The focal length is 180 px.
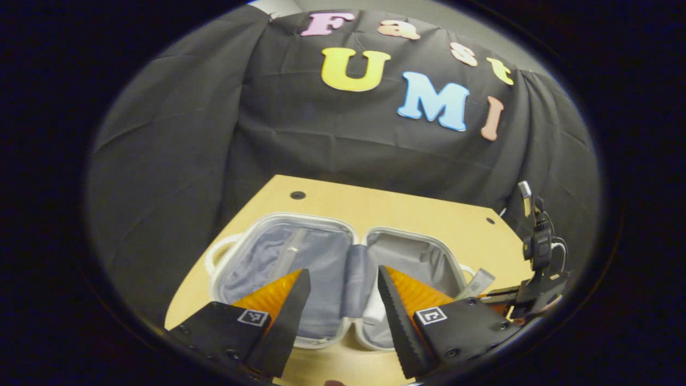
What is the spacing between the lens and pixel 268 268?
325 mm

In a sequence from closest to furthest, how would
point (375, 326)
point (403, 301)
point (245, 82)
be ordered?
point (403, 301), point (375, 326), point (245, 82)

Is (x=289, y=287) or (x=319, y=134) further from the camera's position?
(x=319, y=134)

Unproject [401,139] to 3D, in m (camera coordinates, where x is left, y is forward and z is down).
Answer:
(-0.300, 0.813, -0.314)

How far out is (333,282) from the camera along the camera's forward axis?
0.311 m

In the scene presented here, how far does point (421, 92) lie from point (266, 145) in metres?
0.895

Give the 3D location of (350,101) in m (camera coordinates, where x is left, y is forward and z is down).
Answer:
(-0.038, 0.736, -0.504)

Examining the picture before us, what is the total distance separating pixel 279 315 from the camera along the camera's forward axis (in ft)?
0.225

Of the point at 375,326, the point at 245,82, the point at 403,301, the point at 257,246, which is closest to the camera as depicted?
the point at 403,301

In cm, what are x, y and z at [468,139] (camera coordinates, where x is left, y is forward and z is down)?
(-71.2, 74.7, -35.2)

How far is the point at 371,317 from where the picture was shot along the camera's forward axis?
23.0 centimetres

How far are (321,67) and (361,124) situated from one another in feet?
1.311

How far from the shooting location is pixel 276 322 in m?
0.061

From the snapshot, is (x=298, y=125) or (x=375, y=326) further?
(x=298, y=125)

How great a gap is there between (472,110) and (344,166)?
857 millimetres

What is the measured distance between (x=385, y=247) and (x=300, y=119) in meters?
0.764

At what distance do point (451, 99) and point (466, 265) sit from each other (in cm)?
90.9

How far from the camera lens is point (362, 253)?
0.337 metres

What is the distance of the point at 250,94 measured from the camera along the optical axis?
2.321 feet

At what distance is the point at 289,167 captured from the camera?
920mm

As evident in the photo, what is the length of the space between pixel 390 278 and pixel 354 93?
865 mm

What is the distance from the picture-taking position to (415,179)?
2.981ft

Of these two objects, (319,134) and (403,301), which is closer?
(403,301)
